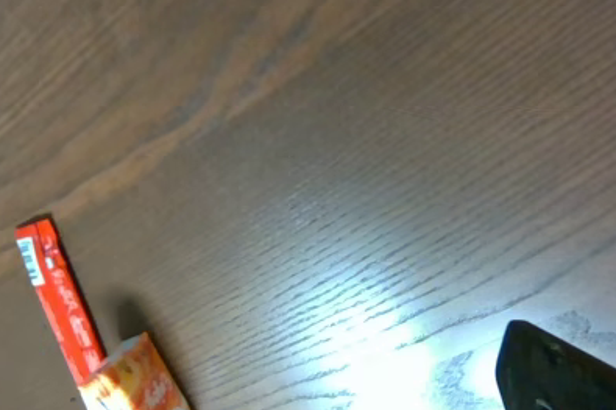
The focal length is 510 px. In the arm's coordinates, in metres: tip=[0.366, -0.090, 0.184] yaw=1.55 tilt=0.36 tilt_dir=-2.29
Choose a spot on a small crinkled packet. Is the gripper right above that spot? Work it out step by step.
Small crinkled packet: pixel (133, 396)
Spot straight below the gripper: (335, 182)
Gap right in the picture ≈ -0.107 m
Gap up in the picture ≈ -0.128 m
Picture right, in the arm's axes = (cos(yaw), sin(yaw)) = (cos(1.55), sin(1.55)) = (0.021, 1.000)
Picture up, in the arm's axes = (-sin(yaw), cos(yaw)) = (-1.000, 0.021)
Move = gap right · picture right + gap up · picture up = -0.107 · (0.021, 1.000) + (-0.128) · (-1.000, 0.021) = (0.126, -0.110) m
Target = tip + move = (0.366, -0.090) + (0.126, -0.110) = (0.492, -0.200) m
Length of the move = √(0.126² + (-0.110)²) = 0.167 m
Lined up (within 0.02 m)? 0.167 ≥ 0.02, so no
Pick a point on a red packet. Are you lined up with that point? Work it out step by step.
Red packet: pixel (49, 272)
Spot straight below the gripper: (335, 182)
Gap right in the picture ≈ -0.185 m
Gap up in the picture ≈ -0.072 m
Picture right, in the arm's axes = (cos(yaw), sin(yaw)) = (cos(1.55), sin(1.55)) = (0.021, 1.000)
Picture up, in the arm's axes = (-sin(yaw), cos(yaw)) = (-1.000, 0.021)
Move = gap right · picture right + gap up · picture up = -0.185 · (0.021, 1.000) + (-0.072) · (-1.000, 0.021) = (0.068, -0.187) m
Target = tip + move = (0.366, -0.090) + (0.068, -0.187) = (0.434, -0.277) m
Length of the move = √(0.068² + (-0.187)²) = 0.199 m
Lined up (within 0.02 m)? 0.199 ≥ 0.02, so no
